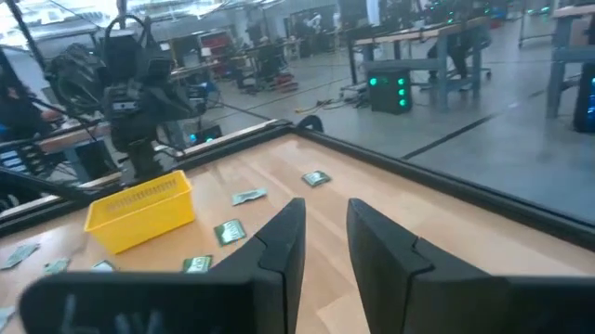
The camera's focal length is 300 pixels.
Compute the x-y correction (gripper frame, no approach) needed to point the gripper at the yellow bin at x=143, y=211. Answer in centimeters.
left: 23.5cm; down: 16.0cm

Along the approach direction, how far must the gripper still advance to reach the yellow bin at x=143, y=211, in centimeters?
approximately 28.8cm

